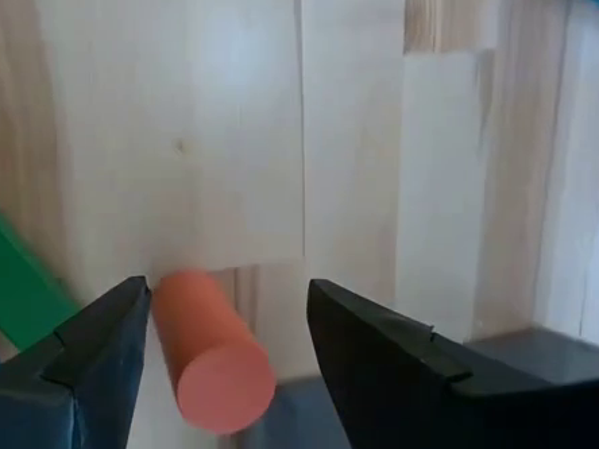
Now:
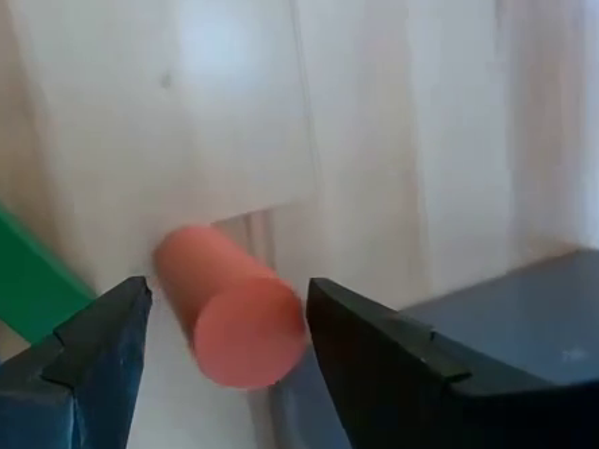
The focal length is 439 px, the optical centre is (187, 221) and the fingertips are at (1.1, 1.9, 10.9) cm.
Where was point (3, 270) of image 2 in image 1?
[16, 298]
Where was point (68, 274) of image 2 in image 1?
[72, 305]
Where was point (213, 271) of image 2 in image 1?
[202, 319]
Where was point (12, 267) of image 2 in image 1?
[25, 297]
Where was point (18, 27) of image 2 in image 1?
[55, 89]
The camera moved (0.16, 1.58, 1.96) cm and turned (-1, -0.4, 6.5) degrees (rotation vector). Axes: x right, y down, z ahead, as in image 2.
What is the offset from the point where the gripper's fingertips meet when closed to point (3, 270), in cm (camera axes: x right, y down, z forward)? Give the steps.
Match in image 1: (16, 298)
Lens distortion: small
Corrected for the turn = (16, 298) rotated by (1, 0.4, -6.5) degrees = (29, 309)
Disparity in y = 309 - 270 = 39 px
Pixels from centre = 309 - 221 = 88 px
Depth = (focal length * move down - pixels from centre * move ahead) / disparity = (439 * 1.58 - 88 * 1.96) / 39 = (693.62 - 172.48) / 39 = 521.14 / 39 = 13.4 cm
Right of the camera = (x - centre x) * depth / focal length = (3 - 187) * 13.4 / 439 = -5.6 cm
Down from the camera = (y - centre y) * depth / focal length = (270 - 221) * 13.4 / 439 = 1.5 cm
Offset = (right, down, depth) - fingertips = (-5.6, 1.5, 13.4) - (1.1, 1.9, 10.9) = (-6.7, -0.4, 2.5) cm
Between the fingers? no
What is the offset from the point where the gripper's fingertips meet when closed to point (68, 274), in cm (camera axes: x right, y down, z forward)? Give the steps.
Match in image 1: (72, 305)
Lens distortion: small
Corrected for the turn = (72, 305) rotated by (1, 0.4, -6.5) degrees = (85, 309)
Disparity in y = 309 - 274 = 35 px
Pixels from centre = 309 - 221 = 88 px
Depth = (focal length * move down - pixels from centre * move ahead) / disparity = (439 * 1.58 - 88 * 1.96) / 35 = (693.62 - 172.48) / 35 = 521.14 / 35 = 14.9 cm
Right of the camera = (x - centre x) * depth / focal length = (68 - 187) * 14.9 / 439 = -4.0 cm
Down from the camera = (y - centre y) * depth / focal length = (274 - 221) * 14.9 / 439 = 1.8 cm
Offset = (right, down, depth) - fingertips = (-4.0, 1.8, 14.9) - (1.1, 1.9, 10.9) = (-5.1, -0.1, 4.0) cm
Between the fingers? no
